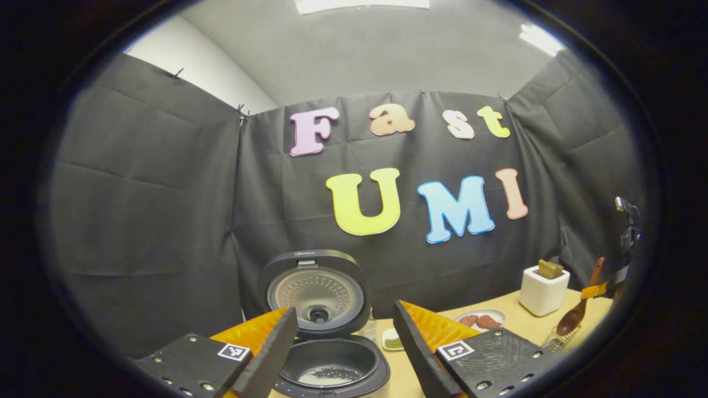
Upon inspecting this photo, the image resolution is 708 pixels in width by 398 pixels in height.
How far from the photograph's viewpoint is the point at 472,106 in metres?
1.084

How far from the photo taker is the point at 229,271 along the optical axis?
0.805 metres

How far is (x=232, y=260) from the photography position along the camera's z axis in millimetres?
856

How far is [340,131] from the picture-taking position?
42.43 inches

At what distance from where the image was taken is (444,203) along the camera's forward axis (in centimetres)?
89.2

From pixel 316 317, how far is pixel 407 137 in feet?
3.362

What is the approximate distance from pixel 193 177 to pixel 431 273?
1.260 m

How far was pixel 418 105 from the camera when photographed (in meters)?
1.108

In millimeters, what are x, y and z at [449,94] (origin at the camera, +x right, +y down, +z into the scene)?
(696, -860, 1136)

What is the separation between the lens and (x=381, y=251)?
0.854 metres

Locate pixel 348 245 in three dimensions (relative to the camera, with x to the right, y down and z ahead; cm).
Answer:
(-2.4, 23.8, 86.8)

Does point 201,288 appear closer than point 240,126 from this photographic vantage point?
Yes

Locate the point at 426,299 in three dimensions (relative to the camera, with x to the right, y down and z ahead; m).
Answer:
(0.342, 0.528, 0.769)

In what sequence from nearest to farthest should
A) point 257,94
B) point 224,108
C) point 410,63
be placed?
point 224,108 < point 410,63 < point 257,94

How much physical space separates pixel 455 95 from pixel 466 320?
1529mm

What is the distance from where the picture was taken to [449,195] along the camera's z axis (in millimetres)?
901

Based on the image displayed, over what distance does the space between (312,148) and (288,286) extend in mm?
877

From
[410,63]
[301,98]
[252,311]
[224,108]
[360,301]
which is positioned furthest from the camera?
[301,98]

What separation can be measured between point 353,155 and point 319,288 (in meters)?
0.805

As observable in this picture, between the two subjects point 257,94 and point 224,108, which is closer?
point 224,108

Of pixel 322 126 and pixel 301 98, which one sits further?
pixel 301 98

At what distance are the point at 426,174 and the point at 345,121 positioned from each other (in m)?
0.591

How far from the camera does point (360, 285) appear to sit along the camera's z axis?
35.0 cm
